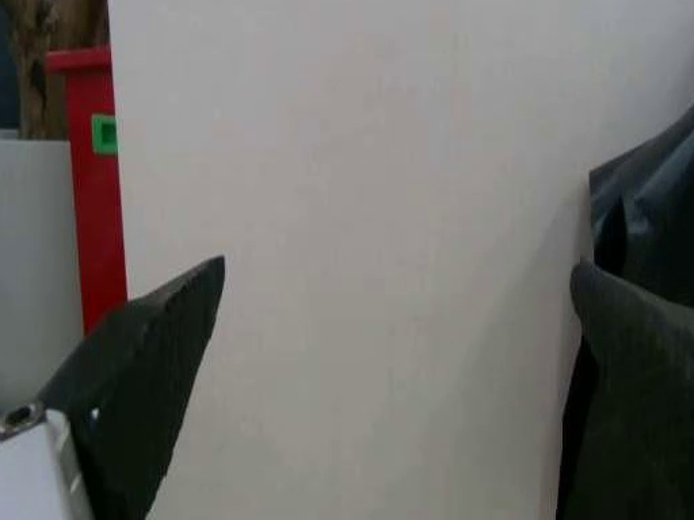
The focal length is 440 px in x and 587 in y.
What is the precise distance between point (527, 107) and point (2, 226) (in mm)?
804

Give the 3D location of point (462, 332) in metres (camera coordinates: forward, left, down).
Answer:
(0.461, -0.123, 0.058)

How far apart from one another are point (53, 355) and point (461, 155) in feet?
2.486

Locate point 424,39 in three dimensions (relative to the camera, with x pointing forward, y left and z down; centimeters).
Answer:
(42.4, -7.5, -15.9)

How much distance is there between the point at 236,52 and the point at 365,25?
13.3 centimetres

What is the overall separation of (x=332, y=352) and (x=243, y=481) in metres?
0.170

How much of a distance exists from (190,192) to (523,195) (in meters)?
0.349

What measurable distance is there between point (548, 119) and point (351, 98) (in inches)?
7.53

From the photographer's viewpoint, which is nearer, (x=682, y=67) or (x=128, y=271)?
(x=682, y=67)

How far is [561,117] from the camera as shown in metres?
0.416

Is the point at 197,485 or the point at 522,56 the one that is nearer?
the point at 522,56

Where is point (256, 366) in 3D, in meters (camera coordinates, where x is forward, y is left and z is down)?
(0.502, 0.102, 0.091)

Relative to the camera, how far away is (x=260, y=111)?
1.505ft

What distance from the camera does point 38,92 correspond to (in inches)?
33.23

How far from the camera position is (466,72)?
0.423 meters

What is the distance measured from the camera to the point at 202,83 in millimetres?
463

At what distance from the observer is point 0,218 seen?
2.389 feet

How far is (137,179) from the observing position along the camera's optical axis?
49.0 centimetres

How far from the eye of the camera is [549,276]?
1.444 feet

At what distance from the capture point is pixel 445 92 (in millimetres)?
429
